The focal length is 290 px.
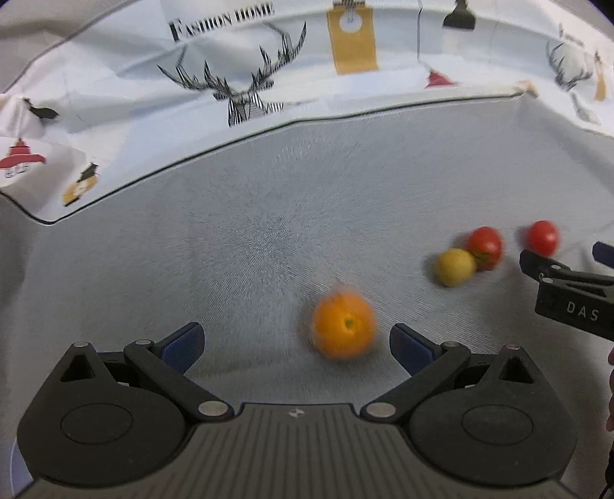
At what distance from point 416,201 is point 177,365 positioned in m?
0.20

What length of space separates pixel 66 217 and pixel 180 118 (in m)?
0.18

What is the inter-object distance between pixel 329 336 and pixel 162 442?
0.11 meters

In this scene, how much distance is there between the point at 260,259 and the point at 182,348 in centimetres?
9.7

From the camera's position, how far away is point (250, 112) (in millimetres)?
292

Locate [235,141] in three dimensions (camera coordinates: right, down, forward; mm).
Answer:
(-65, -116, 266)

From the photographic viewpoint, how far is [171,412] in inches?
2.16

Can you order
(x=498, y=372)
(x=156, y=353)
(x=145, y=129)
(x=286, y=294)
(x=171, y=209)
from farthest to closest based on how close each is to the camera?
(x=145, y=129) > (x=171, y=209) > (x=286, y=294) > (x=156, y=353) > (x=498, y=372)

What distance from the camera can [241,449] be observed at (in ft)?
0.15

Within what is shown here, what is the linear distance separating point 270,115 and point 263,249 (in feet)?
0.52

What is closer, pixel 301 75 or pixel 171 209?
pixel 171 209

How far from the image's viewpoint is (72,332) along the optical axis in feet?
0.58

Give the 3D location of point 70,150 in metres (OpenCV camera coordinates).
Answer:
(-0.315, -0.145, 0.277)

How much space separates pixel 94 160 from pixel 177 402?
1.249 feet

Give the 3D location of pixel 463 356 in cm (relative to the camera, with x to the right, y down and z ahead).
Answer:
(5.6, 3.4, 8.2)

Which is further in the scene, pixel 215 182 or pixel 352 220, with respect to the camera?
pixel 215 182

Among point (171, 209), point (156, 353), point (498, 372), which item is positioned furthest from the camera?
point (171, 209)

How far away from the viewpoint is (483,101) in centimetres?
25.7

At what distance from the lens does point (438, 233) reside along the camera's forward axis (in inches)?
7.58

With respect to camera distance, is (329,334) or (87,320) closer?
(329,334)

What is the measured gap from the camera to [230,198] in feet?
0.75

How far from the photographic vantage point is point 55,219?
25.0 cm

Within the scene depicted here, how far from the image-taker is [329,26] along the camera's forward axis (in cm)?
26.6
